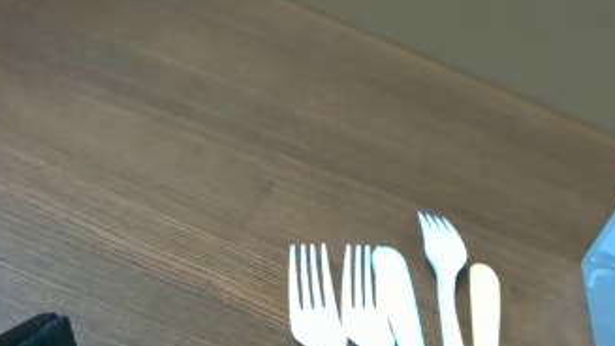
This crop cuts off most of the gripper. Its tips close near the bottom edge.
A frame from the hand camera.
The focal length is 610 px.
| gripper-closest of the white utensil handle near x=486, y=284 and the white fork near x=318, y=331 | the white fork |
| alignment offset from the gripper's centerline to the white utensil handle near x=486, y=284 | 6.9 cm right; 17.5 cm down |
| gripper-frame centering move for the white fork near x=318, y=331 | 2.6 cm left; 15.3 cm down |
